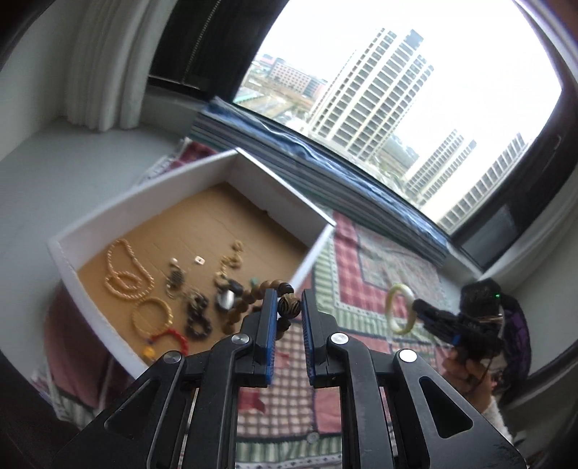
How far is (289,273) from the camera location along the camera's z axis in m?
0.493

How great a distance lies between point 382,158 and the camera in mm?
806

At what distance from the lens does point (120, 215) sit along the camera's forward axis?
0.983 feet

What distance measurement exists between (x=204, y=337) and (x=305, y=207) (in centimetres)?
35.7

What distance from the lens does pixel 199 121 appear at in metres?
0.582

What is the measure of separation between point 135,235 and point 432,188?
1110 millimetres

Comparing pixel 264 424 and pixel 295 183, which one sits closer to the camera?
pixel 264 424

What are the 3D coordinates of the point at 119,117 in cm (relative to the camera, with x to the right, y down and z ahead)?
(-55.8, -40.7, 49.8)

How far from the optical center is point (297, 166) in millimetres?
679

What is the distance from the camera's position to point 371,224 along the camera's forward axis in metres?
0.795

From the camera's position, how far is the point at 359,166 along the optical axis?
844 millimetres

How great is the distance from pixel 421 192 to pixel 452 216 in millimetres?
276

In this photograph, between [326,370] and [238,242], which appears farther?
[238,242]

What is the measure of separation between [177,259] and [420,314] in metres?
0.410

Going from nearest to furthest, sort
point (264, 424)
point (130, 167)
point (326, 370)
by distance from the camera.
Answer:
point (326, 370), point (264, 424), point (130, 167)

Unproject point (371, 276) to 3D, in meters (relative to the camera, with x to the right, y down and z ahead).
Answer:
(0.255, 0.114, 0.635)

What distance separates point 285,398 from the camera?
0.306 metres

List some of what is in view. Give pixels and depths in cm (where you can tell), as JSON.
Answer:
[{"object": "dark bag", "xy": [506, 318]}, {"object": "brown wooden bead bracelet", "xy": [289, 306]}, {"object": "gold bangle", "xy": [151, 316]}, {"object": "white box", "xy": [195, 169], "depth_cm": 42.1}, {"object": "red cord bracelet", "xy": [169, 337]}]
